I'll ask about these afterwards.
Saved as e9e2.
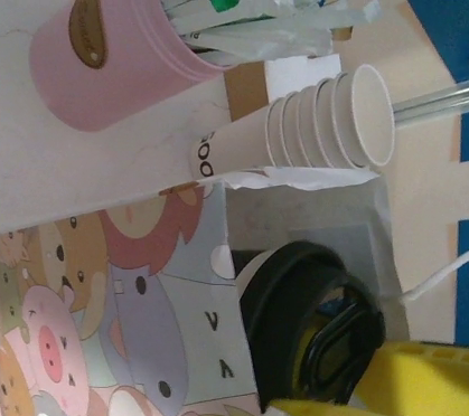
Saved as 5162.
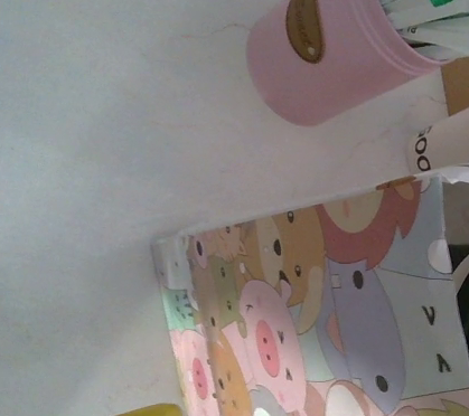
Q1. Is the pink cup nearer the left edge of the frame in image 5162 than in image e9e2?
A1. No

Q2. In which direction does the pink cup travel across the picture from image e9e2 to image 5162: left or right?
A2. Right

